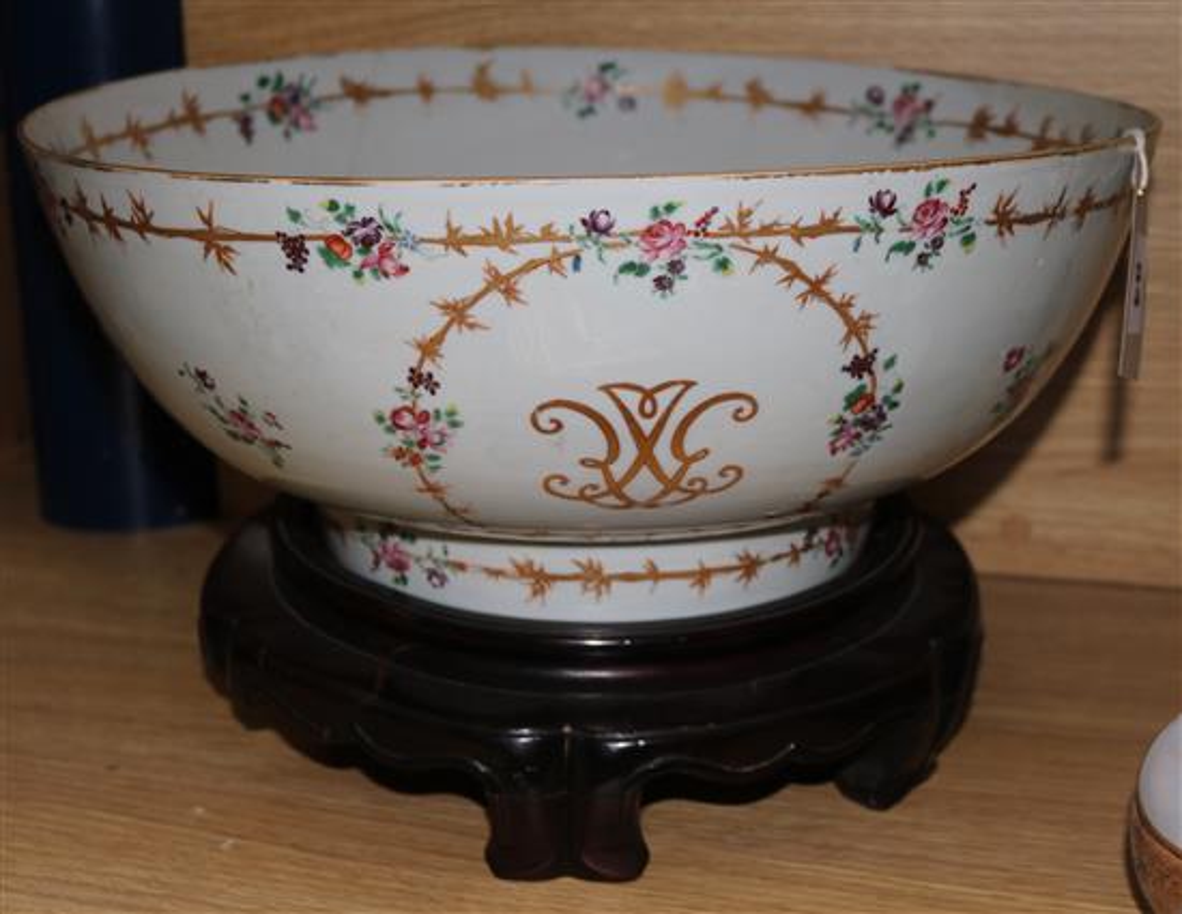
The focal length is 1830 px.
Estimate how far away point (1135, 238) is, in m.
0.65
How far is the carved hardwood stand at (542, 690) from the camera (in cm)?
65.0
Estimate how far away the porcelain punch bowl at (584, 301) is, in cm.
57.9
